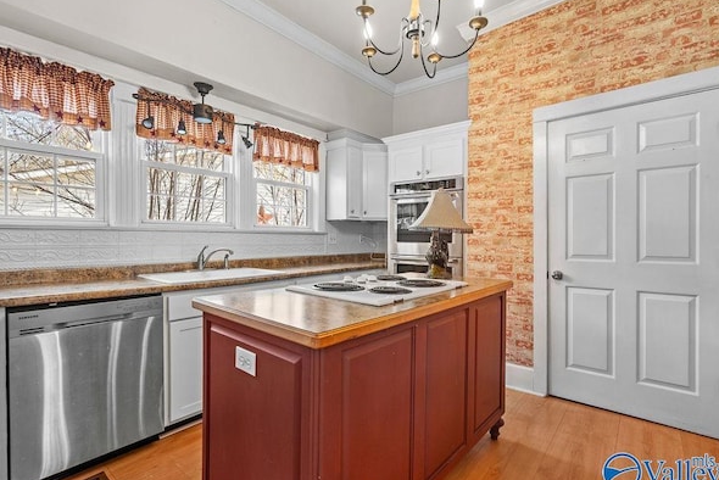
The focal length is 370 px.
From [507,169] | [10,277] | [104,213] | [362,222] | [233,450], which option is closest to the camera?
[233,450]

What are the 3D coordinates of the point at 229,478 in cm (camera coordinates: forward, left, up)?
(147, 52, -95)

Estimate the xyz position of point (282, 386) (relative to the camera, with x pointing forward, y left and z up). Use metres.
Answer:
(1.23, 0.26, -0.49)

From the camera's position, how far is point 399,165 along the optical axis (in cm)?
399

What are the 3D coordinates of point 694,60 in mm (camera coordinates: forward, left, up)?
(2358, -2112, 1133)

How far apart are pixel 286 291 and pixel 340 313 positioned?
1.76 feet

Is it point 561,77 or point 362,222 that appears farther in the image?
point 362,222

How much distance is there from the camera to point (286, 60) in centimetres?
340

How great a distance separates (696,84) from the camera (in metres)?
2.28

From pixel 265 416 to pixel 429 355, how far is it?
27.7 inches

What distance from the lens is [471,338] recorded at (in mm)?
1882

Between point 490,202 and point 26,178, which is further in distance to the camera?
point 490,202

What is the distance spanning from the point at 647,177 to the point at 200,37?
10.7 feet

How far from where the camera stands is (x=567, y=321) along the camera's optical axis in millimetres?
2811

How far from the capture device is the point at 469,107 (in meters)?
3.35

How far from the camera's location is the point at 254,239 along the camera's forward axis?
3533mm

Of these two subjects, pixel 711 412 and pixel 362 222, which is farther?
pixel 362 222

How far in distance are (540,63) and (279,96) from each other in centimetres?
218

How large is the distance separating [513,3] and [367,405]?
10.8 feet

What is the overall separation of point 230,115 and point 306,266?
1.60 meters

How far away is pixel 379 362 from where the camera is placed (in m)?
1.32

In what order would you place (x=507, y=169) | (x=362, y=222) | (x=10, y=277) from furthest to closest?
1. (x=362, y=222)
2. (x=507, y=169)
3. (x=10, y=277)

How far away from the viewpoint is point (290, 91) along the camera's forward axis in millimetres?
3440
